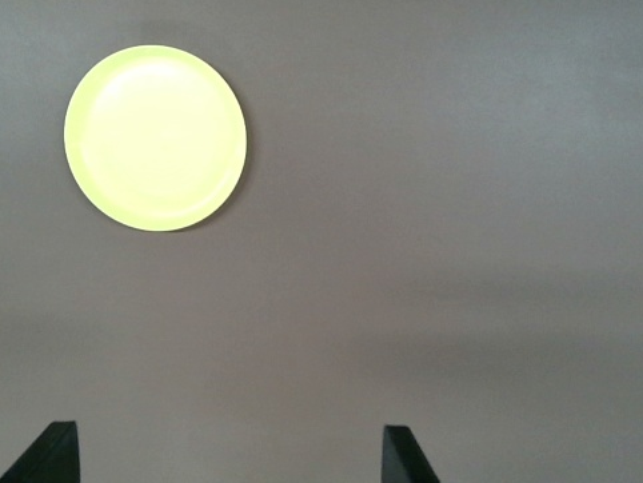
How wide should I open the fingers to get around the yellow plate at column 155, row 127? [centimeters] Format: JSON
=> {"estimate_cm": 18.2}
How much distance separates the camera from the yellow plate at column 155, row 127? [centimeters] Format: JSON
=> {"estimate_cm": 53.0}
